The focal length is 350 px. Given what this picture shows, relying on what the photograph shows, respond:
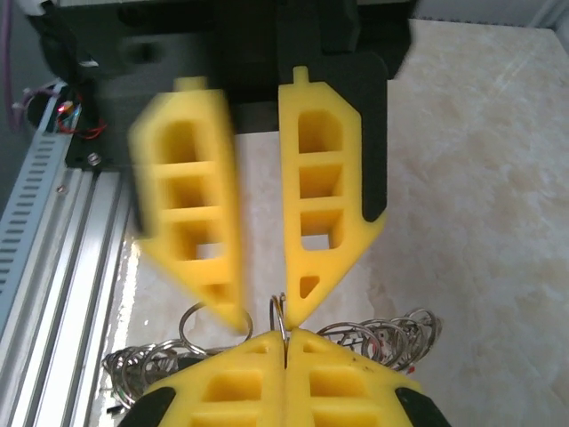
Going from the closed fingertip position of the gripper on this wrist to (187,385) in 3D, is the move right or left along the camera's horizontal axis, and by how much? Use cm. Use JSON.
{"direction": "left", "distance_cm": 1.9}

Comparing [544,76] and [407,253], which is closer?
[407,253]

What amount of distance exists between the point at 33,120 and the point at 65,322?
0.271 m

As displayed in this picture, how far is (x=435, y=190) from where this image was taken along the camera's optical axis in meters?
0.450

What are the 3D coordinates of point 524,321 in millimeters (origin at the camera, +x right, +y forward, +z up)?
(262, 379, -114)

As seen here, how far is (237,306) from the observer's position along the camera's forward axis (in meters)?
0.092

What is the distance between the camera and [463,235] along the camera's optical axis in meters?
0.423

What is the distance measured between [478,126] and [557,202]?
14.7cm

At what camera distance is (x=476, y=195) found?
17.86 inches

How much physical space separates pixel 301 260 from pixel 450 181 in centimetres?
43.4

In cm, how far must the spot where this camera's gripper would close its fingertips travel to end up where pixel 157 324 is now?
28.5

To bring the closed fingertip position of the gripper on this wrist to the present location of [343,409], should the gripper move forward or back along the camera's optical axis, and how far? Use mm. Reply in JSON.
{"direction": "back", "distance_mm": 36}

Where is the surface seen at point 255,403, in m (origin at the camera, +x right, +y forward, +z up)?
(-0.005, 0.059, -0.032)

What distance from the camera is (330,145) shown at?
0.095m

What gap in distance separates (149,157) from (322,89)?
0.044 meters

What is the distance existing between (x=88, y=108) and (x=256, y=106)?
38.1 centimetres

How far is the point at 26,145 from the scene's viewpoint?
0.420 metres

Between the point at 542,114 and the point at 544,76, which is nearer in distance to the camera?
the point at 542,114

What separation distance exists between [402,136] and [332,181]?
0.435 metres

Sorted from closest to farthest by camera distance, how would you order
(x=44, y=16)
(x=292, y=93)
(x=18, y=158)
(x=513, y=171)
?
1. (x=292, y=93)
2. (x=44, y=16)
3. (x=18, y=158)
4. (x=513, y=171)

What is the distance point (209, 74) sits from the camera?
3.27 inches

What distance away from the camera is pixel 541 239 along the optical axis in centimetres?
43.1

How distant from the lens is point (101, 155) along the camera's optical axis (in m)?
0.414

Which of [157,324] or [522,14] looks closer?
[157,324]

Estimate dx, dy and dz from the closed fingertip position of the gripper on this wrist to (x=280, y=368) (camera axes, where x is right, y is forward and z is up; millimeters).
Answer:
(-1, -23, 5)

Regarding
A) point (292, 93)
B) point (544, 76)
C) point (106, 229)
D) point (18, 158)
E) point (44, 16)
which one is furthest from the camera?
point (544, 76)

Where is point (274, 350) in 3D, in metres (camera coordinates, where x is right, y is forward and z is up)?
(-0.002, 0.078, -0.030)
